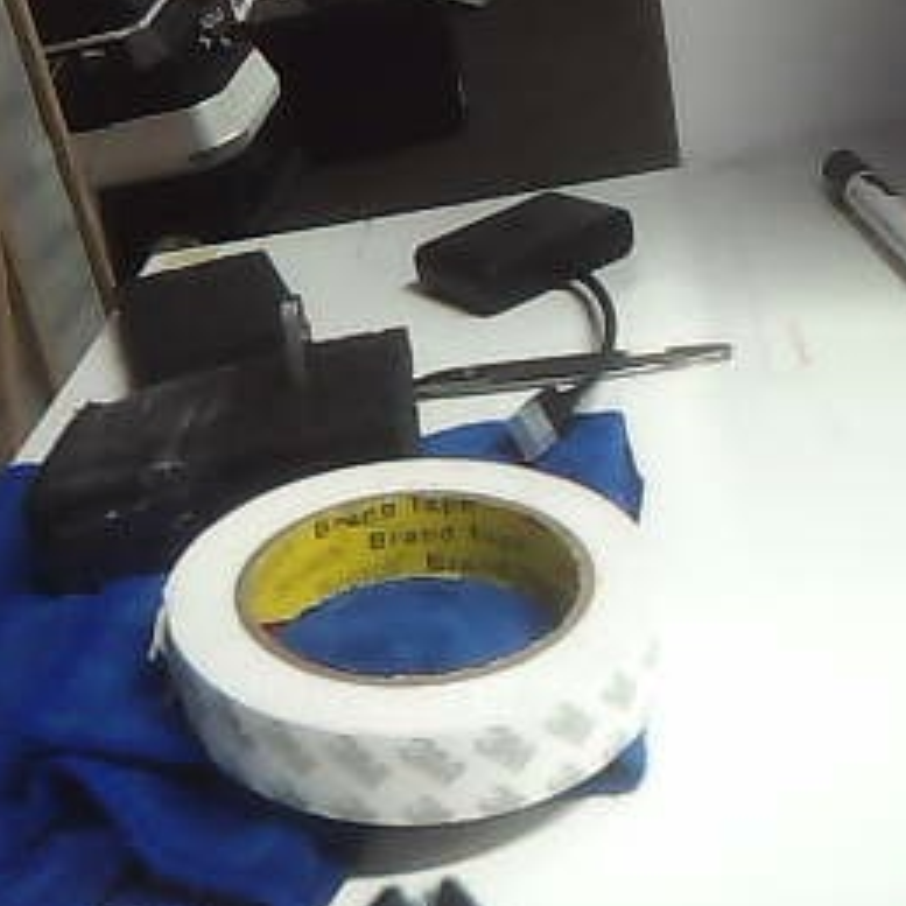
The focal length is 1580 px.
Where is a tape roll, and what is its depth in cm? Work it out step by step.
Pixel: (491, 739)
Opposite edges: (166, 643), (652, 643)
Size in the image = 652 - 166 = 486 px
Real size ≈ 10.8 cm
Depth = focal length × real size / size in the image = 1580 × 10.8 / 486 = 35.1 cm
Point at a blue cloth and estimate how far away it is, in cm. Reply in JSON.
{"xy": [15, 785], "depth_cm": 38.4}
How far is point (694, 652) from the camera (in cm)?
40.2
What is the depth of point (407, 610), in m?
0.383
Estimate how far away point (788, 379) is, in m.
0.510
